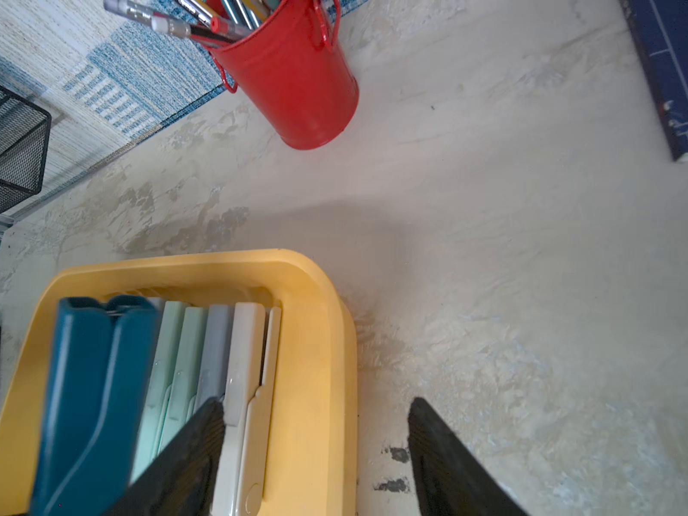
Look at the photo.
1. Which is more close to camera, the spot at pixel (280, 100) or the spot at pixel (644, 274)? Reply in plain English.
Of the spot at pixel (280, 100) and the spot at pixel (644, 274), the camera is closer to the spot at pixel (644, 274).
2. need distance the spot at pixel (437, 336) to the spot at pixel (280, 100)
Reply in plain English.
The actual distance between the spot at pixel (437, 336) and the spot at pixel (280, 100) is close to 21cm.
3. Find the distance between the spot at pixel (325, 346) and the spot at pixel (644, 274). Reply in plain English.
In the real scene, the spot at pixel (325, 346) and the spot at pixel (644, 274) are separated by 20cm, point to point.
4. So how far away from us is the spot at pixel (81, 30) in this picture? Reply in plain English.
Along the camera's viewing axis, the spot at pixel (81, 30) is 31cm out.
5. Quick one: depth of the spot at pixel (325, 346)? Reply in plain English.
From where the picture was taken, the spot at pixel (325, 346) is about 23cm away.
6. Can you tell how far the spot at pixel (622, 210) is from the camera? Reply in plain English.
The depth of the spot at pixel (622, 210) is 19cm.
